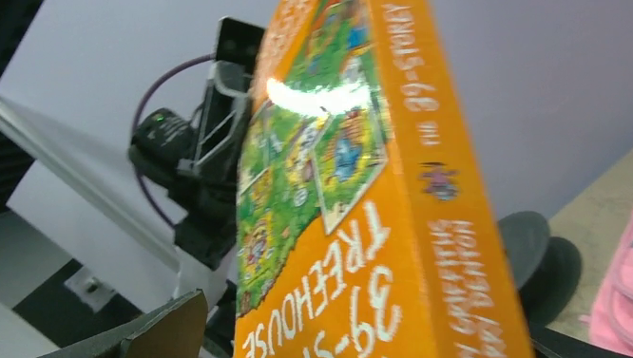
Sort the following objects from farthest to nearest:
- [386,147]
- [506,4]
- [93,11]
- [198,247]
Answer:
[93,11]
[506,4]
[198,247]
[386,147]

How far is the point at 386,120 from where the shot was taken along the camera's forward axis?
114mm

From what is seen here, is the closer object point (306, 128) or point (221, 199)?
point (306, 128)

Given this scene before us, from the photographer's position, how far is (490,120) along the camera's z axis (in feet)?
2.244

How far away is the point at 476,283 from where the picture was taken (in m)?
0.087

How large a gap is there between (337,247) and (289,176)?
0.055 meters

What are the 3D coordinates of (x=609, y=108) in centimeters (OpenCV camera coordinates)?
(47.5, -11.4, 64.8)

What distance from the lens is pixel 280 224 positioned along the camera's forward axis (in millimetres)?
174

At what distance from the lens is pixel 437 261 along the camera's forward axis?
0.090 metres

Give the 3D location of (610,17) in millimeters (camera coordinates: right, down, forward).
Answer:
(451, -248, 618)

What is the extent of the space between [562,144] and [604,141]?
0.219 feet

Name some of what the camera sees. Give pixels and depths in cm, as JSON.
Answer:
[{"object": "book", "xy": [368, 197], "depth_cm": 11.6}]

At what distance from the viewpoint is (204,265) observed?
469 mm

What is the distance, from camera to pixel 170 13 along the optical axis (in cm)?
72.0

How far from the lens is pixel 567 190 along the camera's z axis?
2.262 feet

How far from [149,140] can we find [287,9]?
0.729ft

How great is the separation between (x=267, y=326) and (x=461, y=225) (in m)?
0.102

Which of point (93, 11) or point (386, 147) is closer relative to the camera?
point (386, 147)
